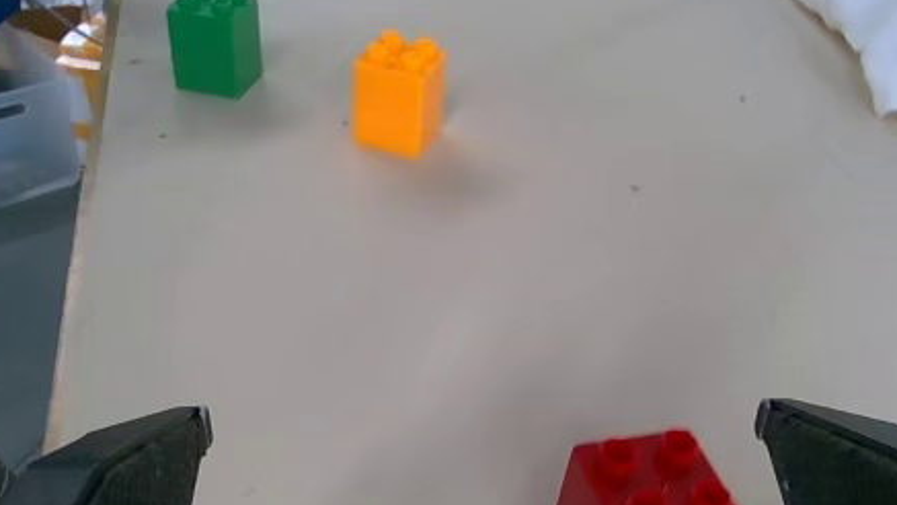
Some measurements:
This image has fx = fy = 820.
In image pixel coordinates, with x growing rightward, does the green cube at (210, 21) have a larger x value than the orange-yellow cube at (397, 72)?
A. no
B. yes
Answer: A
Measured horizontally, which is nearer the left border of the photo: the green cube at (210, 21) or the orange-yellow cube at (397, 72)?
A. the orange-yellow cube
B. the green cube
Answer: B
